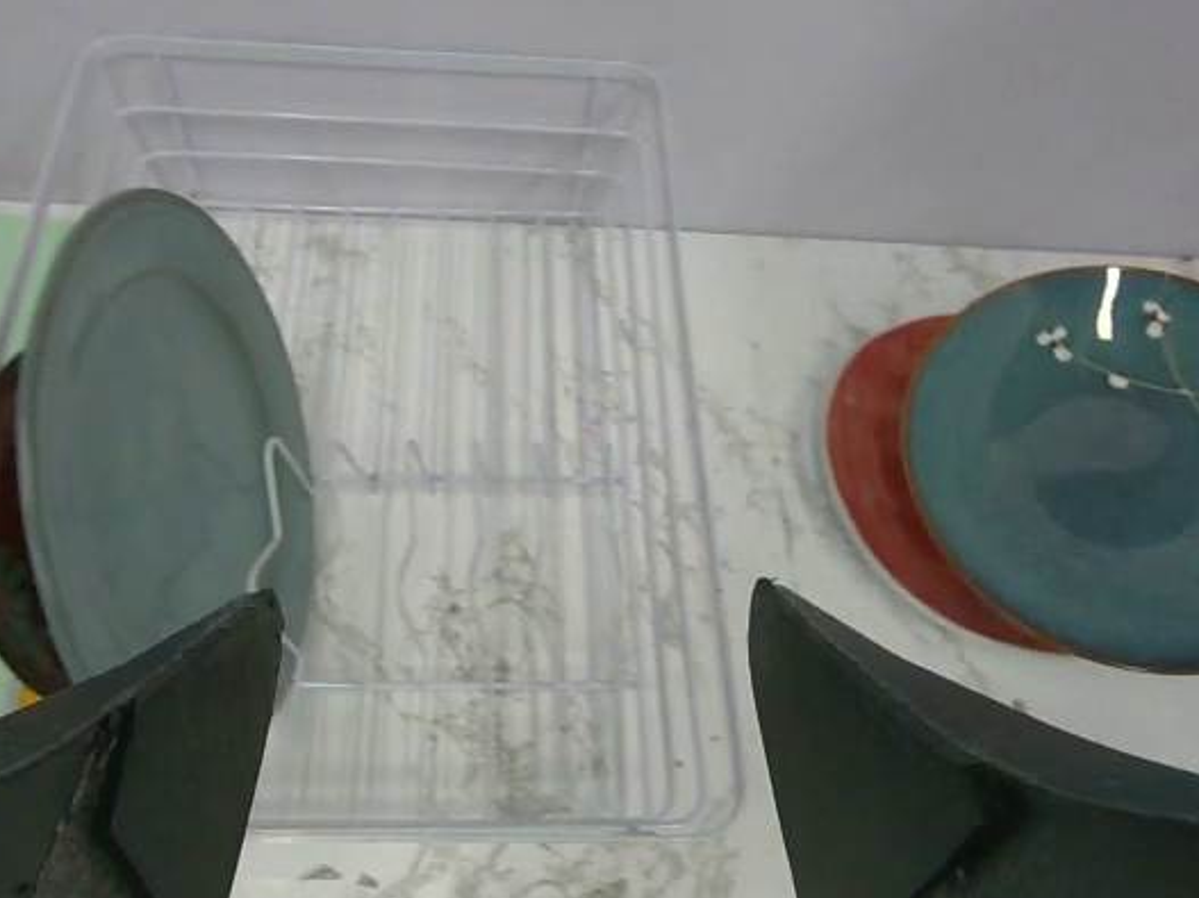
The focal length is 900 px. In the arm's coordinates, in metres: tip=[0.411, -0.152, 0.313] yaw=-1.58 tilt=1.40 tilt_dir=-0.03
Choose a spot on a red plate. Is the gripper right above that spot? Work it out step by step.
Red plate: at (865, 412)
Going straight down, the gripper lands at: (462, 861)
Error right in the picture ~ 0.223 m
Error up in the picture ~ 0.238 m
Picture right, in the arm's axes = (cos(yaw), sin(yaw)) = (cos(-1.58), sin(-1.58)) = (-0.009, -1.000)
Picture up, in the arm's axes = (-sin(yaw), cos(yaw)) = (1.000, -0.009)
Move = error right * picture right + error up * picture up = 0.223 * (-0.009, -1.000) + 0.238 * (1.000, -0.009) = (0.236, -0.225) m
New position = tip + move = (0.411, -0.152) + (0.236, -0.225) = (0.647, -0.377) m
Distance to move = sqrt(0.236**2 + (-0.225)**2) = 0.326 m
Lined up (within 0.02 m)? 0.326 >= 0.02, so no
